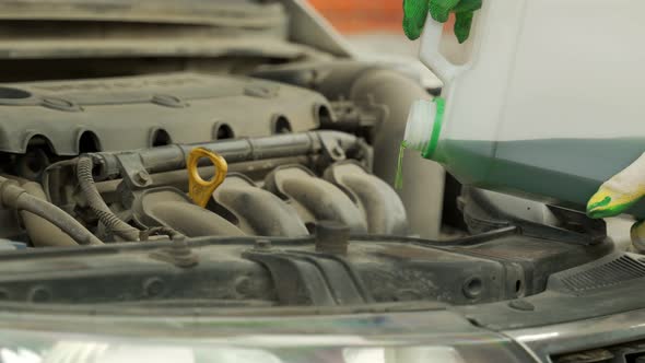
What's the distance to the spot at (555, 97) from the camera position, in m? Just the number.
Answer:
1.346
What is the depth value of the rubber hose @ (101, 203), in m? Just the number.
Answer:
1.450
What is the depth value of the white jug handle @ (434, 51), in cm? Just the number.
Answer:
140.7
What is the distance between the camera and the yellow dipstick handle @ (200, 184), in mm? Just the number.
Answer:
1547
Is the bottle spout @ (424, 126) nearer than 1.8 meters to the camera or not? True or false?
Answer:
True
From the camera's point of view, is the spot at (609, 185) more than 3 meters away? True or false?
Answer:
False
